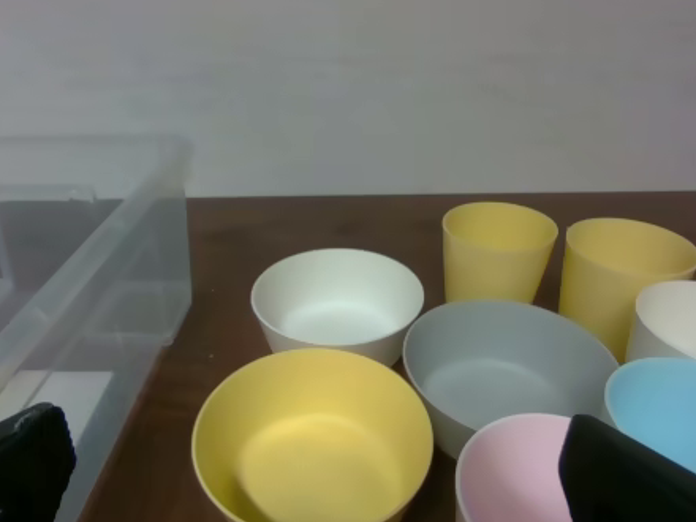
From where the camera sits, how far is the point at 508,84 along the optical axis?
0.570m

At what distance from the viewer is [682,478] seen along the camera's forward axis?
0.236 feet

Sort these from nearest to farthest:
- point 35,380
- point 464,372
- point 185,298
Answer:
1. point 35,380
2. point 464,372
3. point 185,298

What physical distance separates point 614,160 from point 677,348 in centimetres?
42.7

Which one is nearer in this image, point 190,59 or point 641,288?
point 641,288

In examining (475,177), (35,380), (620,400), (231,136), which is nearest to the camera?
(35,380)

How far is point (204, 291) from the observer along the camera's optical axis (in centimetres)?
44.1

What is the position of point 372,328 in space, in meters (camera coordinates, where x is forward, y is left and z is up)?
(0.393, -0.018, -0.051)

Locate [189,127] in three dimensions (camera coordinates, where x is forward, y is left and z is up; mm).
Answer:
(572, 181, 152)

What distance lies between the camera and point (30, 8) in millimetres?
504

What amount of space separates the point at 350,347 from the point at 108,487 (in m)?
0.156

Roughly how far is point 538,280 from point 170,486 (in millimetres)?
267

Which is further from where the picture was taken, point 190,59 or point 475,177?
point 475,177

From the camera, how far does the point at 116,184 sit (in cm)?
38.9

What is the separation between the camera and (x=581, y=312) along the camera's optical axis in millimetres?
342

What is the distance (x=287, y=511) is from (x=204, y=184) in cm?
43.9

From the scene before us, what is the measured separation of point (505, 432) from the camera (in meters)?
0.209

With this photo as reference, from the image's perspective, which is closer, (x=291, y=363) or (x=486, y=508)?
(x=486, y=508)

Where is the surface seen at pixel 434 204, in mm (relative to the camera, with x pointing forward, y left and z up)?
(595, -97, 64)

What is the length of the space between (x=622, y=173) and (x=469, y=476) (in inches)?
21.31

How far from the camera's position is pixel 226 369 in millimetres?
355

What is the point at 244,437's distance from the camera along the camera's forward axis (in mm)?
286

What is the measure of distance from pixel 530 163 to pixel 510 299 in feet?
1.015
